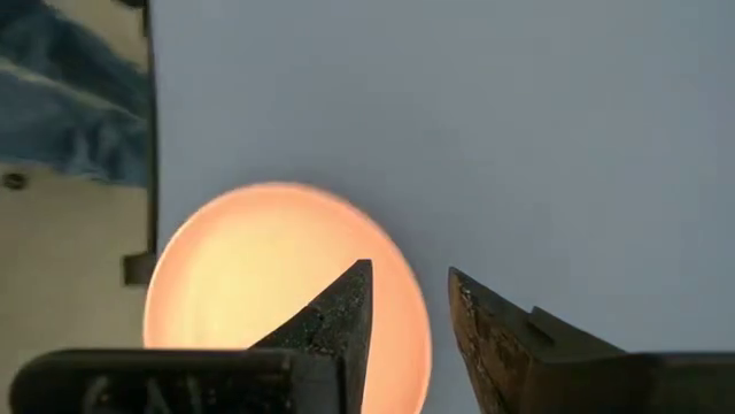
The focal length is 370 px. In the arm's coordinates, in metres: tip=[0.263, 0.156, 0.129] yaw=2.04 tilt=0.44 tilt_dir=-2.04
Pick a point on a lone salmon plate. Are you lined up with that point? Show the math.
Lone salmon plate: at (270, 282)
Spot straight below the gripper: (441, 239)
Error right in the picture ≈ -0.115 m
Error up in the picture ≈ -0.032 m
Picture right, in the arm's axes = (cos(yaw), sin(yaw)) = (cos(2.04), sin(2.04)) = (-0.452, 0.892)
Picture up, in the arm's axes = (-sin(yaw), cos(yaw)) = (-0.892, -0.452)
Move = error right · picture right + error up · picture up = -0.115 · (-0.452, 0.892) + (-0.032) · (-0.892, -0.452) = (0.081, -0.088) m
New position = tip + move = (0.263, 0.156) + (0.081, -0.088) = (0.344, 0.068) m
Distance to move = √(0.081² + (-0.088)²) = 0.120 m
Lined up (within 0.02 m)? 0.120 ≥ 0.02, so no
